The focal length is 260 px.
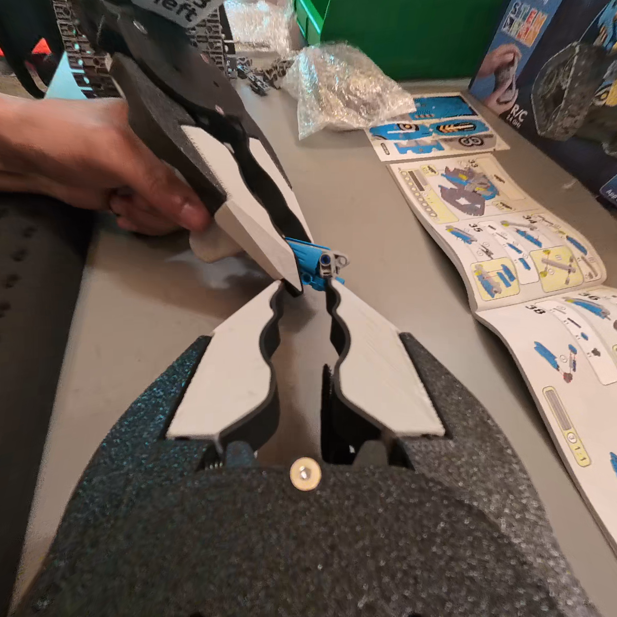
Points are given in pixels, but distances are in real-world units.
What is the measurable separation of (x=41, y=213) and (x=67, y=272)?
0.054 metres

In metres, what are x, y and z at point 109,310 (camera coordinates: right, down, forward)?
(-0.144, 0.002, 0.186)

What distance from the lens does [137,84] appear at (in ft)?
0.373

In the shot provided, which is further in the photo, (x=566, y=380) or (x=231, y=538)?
(x=566, y=380)

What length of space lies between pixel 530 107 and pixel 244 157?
1.199 feet

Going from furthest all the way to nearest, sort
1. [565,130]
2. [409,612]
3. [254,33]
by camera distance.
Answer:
[254,33]
[565,130]
[409,612]

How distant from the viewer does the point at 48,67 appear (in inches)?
30.26

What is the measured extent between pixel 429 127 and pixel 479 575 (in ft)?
1.344

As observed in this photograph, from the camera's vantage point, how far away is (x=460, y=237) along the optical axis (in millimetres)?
224

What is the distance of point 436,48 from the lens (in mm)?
345

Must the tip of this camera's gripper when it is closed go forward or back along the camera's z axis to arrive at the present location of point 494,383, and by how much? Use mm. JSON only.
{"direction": "forward", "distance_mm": 29}

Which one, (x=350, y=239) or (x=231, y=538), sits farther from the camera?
(x=350, y=239)

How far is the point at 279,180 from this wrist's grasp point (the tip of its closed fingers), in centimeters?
8.0

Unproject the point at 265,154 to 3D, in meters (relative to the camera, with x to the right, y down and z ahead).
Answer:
(-0.029, -0.106, 0.179)

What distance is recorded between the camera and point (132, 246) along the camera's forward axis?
8.40 inches

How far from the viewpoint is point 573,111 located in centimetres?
27.5

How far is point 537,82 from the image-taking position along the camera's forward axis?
0.964 feet

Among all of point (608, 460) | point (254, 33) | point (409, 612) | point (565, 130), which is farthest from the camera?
point (254, 33)

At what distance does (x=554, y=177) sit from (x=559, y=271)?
156mm

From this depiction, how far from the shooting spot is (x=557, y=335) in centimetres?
18.5

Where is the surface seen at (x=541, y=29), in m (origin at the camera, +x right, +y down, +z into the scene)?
(0.247, -0.296, 0.274)

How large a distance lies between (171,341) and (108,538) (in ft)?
0.494

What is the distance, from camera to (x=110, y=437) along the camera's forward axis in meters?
0.062

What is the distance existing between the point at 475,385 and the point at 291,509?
17.9cm

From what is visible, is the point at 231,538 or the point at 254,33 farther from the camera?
the point at 254,33

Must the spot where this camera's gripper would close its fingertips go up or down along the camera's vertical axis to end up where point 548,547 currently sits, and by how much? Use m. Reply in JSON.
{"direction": "down", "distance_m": 0.057}

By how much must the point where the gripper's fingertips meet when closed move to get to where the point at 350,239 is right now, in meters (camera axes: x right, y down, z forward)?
(0.038, -0.047, 0.081)
